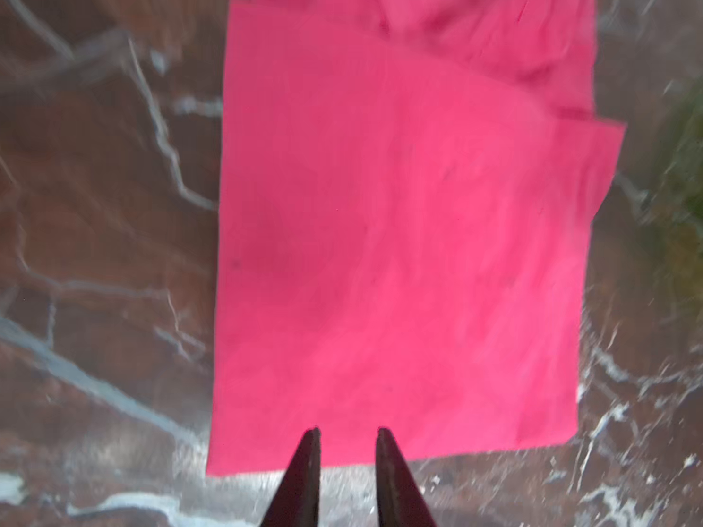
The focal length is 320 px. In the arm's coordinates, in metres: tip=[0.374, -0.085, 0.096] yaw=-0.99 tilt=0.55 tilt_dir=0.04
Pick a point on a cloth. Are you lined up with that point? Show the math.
Cloth: pixel (415, 182)
Spot straight below the gripper: (303, 378)
Gap right in the image ≈ 0.060 m
Gap up in the image ≈ 0.093 m
Image right, in the arm's axes = (cos(yaw), sin(yaw)) = (cos(-0.99), sin(-0.99)) = (0.549, -0.836)
Image up, in the arm's axes = (-sin(yaw), cos(yaw)) = (0.836, 0.549)
Move = gap right × image right + gap up × image up = 0.060 × (0.549, -0.836) + 0.093 × (0.836, 0.549) = (0.111, 0.001) m
Target = tip + move = (0.374, -0.085) + (0.111, 0.001) = (0.485, -0.084) m
Length of the move = √(0.111² + 0.001²) = 0.111 m
Lined up (within 0.02 m)? 0.111 ≥ 0.02, so no
